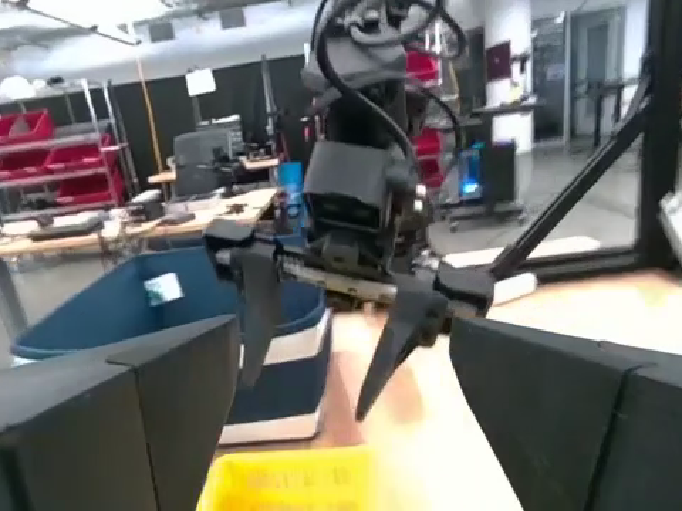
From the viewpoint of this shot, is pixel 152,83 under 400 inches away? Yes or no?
yes

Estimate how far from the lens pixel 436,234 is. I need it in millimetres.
3605 millimetres

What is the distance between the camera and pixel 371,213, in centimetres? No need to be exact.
25 centimetres

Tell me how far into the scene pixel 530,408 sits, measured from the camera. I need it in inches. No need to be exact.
3 inches

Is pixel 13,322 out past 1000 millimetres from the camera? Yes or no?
yes

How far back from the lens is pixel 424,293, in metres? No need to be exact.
0.26 metres

